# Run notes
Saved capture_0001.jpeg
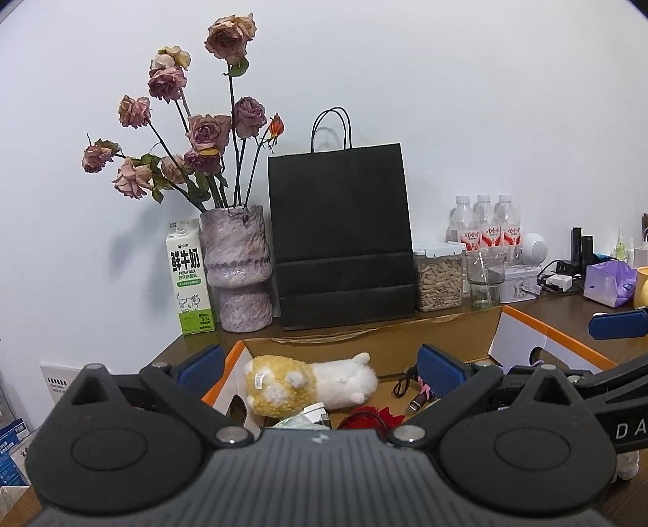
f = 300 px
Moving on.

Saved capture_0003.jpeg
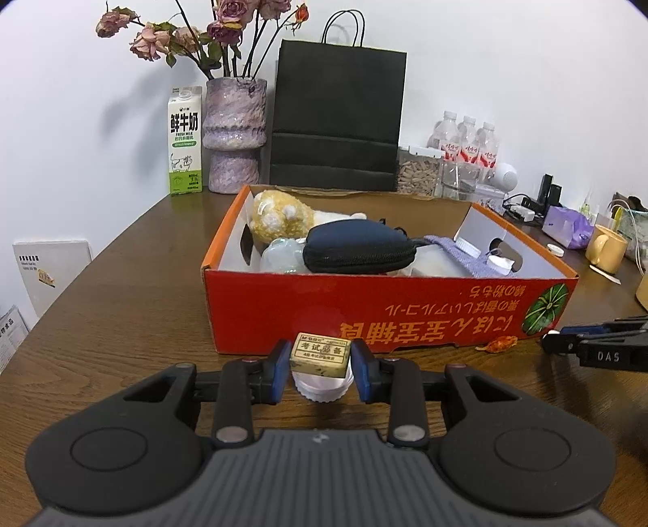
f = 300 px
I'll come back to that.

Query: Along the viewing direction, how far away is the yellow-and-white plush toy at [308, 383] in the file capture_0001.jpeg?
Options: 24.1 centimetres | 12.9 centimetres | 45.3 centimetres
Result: 24.1 centimetres
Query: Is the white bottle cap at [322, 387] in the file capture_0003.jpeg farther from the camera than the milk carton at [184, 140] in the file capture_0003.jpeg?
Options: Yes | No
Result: No
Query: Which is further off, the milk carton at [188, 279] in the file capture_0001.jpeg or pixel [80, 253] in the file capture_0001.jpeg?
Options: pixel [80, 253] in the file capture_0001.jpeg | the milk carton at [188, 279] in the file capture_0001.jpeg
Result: pixel [80, 253] in the file capture_0001.jpeg
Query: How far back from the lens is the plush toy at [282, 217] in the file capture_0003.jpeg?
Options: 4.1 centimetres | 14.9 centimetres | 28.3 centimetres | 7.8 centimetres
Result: 28.3 centimetres
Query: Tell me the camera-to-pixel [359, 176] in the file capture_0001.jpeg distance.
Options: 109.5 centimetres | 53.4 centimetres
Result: 53.4 centimetres
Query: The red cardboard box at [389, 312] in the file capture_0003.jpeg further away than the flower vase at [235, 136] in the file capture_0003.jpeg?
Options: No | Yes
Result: No
